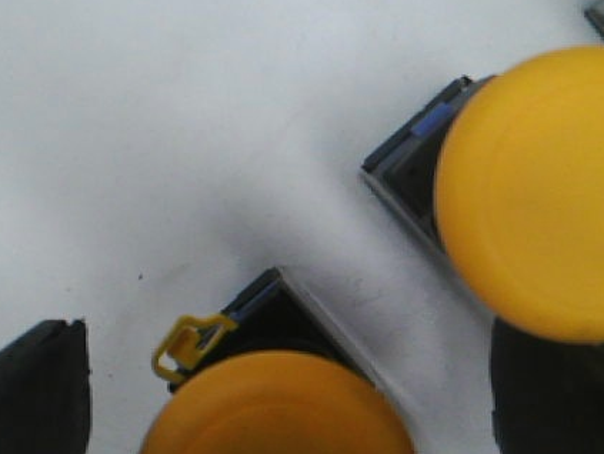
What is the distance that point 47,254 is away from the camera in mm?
164

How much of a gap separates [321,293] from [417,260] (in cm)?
2.4

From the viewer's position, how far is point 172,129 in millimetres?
163

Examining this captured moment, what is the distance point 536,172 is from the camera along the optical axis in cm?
8.9

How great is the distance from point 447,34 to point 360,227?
0.162 feet

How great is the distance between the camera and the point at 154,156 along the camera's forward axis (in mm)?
163

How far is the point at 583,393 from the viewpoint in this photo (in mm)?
94

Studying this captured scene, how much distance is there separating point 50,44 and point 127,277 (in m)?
0.057

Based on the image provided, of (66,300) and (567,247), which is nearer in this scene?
(567,247)

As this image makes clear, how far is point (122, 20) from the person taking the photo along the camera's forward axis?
16.1cm

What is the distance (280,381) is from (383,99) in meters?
0.090

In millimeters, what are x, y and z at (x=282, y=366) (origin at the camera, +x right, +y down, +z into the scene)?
(-3, 18, 94)

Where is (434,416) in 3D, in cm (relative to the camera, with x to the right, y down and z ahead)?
(3.1, 4.5, 16.8)

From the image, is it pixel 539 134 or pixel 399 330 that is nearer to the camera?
pixel 539 134

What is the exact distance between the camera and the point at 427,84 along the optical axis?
16.4 centimetres

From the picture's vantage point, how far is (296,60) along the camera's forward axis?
163 mm

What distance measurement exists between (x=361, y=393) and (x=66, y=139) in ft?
0.334

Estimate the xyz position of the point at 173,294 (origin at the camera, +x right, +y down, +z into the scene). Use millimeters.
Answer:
(-30, 16, 165)

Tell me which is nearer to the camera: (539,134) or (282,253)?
(539,134)

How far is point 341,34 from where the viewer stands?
162 millimetres

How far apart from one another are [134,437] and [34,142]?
0.073m
